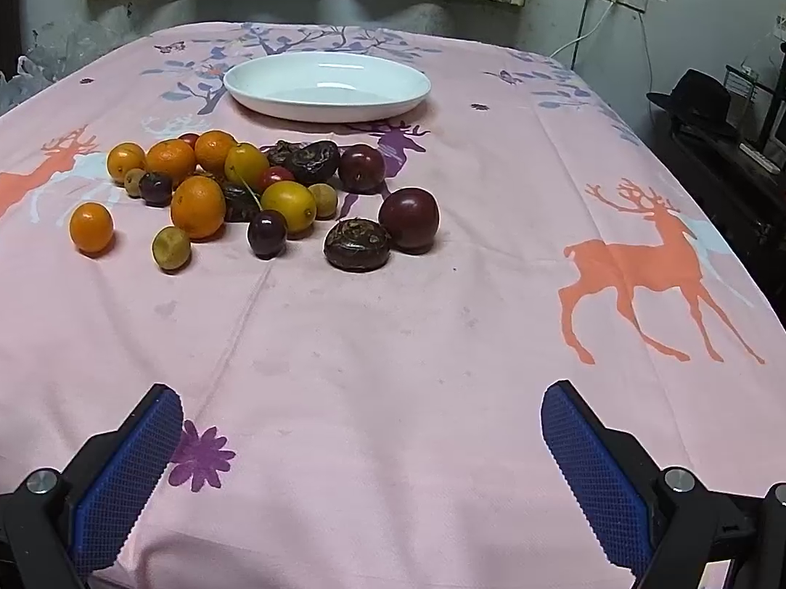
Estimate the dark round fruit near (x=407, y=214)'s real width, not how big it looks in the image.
about 3.8 centimetres

